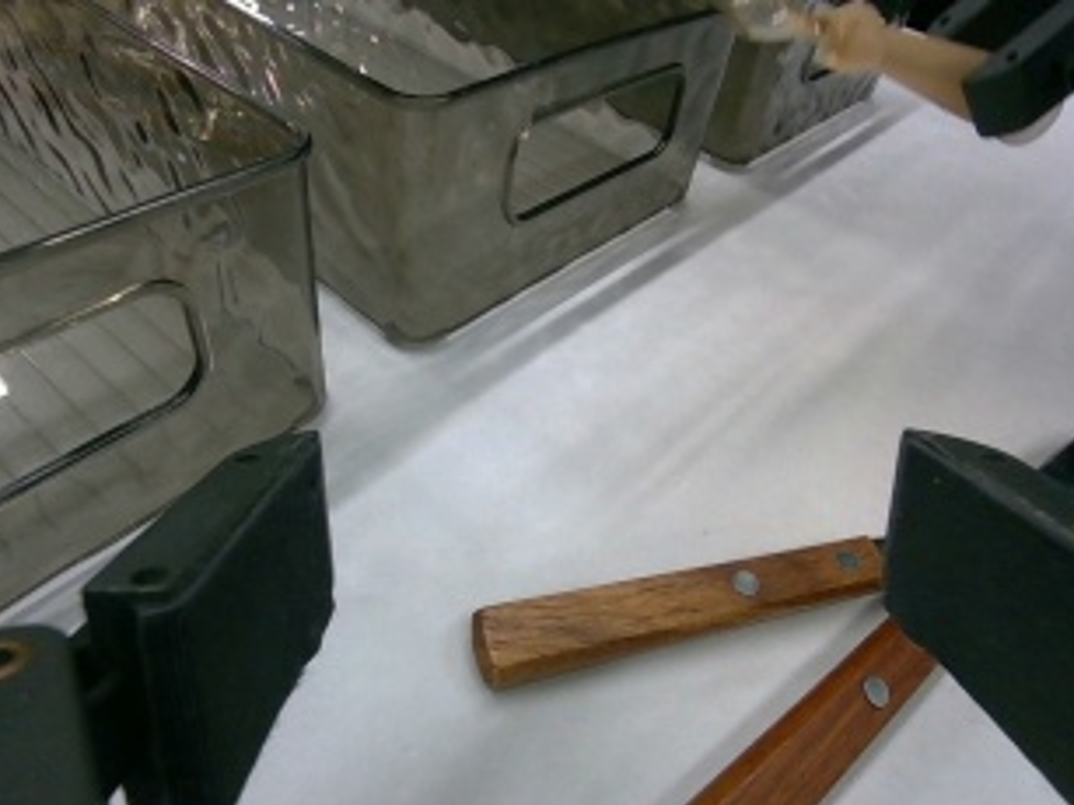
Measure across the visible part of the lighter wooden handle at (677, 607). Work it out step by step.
Physical size ≈ 1.4 cm
Endpoints: (671, 574), (684, 639)
Size in the image = sqrt((684 - 671)^2 + (639 - 574)^2) = 66 px
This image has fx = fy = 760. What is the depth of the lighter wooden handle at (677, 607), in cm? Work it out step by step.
Distance = focal length * physical size / size in the image = 760 * 1.4 / 66 = 16.1 cm
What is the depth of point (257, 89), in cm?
20.6
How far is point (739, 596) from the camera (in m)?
0.169
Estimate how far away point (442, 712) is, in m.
0.154
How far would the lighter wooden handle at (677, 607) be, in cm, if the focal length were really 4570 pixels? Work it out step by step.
Distance = focal length * physical size / size in the image = 4570 * 1.4 / 66 = 96.9 cm
